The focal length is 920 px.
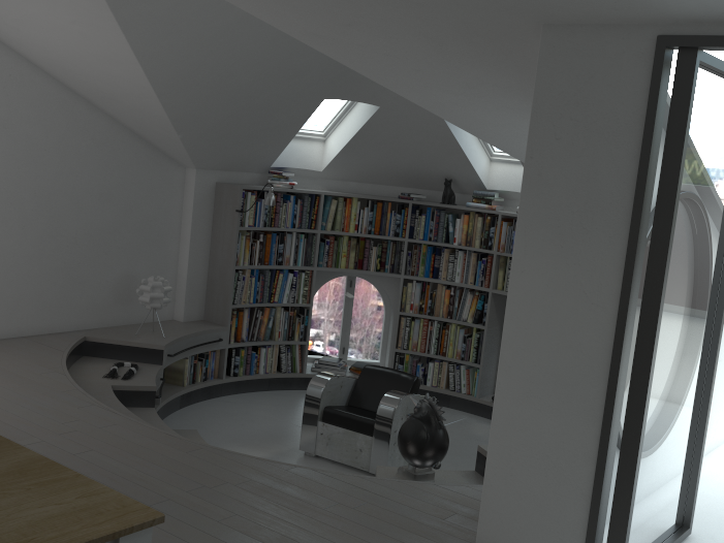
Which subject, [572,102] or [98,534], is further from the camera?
[572,102]

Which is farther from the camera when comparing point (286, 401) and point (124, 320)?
point (286, 401)

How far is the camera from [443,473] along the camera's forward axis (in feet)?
19.3

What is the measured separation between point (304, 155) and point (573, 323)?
5.60m

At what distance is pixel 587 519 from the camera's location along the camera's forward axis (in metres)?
4.05

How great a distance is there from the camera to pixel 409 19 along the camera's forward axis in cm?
443

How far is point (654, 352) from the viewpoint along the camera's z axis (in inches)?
153

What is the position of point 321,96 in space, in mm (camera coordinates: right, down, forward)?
(-355, -1539, 8010)

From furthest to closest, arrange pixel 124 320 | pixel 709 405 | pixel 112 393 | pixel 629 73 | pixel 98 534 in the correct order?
pixel 124 320 > pixel 112 393 > pixel 709 405 > pixel 629 73 > pixel 98 534

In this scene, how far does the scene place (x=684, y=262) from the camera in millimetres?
23300

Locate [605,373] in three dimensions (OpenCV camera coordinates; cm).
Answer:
(104, 44, 397)

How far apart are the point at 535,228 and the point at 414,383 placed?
3.63 m

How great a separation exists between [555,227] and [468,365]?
546cm

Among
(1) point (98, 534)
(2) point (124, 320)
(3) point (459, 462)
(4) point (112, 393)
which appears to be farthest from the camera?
(2) point (124, 320)

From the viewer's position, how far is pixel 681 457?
1277 centimetres

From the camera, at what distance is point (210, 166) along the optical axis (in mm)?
8644

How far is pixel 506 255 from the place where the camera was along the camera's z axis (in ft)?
29.4

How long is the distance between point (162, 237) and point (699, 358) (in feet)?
26.5

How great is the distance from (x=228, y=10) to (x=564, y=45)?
2.85 meters

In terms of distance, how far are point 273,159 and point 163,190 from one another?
1.14 m

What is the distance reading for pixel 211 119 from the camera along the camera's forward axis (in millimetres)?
7638

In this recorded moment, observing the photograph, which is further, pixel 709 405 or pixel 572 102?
pixel 709 405

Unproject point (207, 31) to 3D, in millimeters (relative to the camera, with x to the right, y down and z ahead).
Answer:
(-1069, -1657, 6256)
